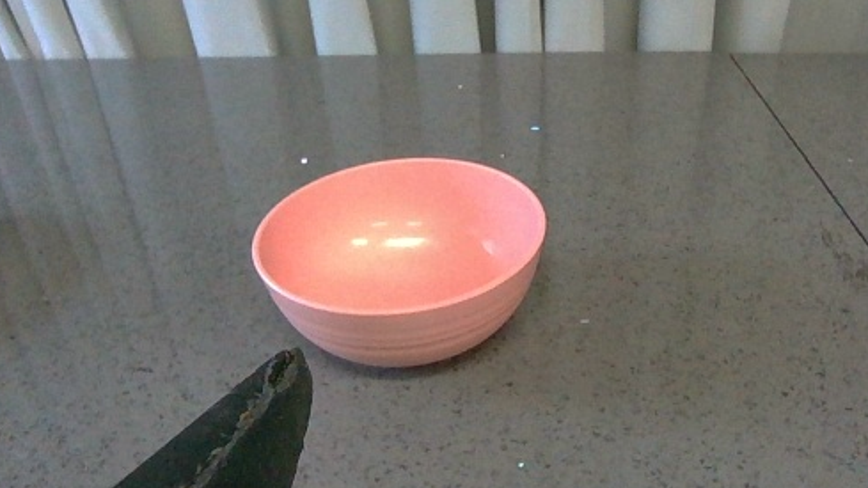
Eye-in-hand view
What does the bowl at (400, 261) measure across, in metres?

0.122 metres.

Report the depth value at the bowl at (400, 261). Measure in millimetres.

389 millimetres.

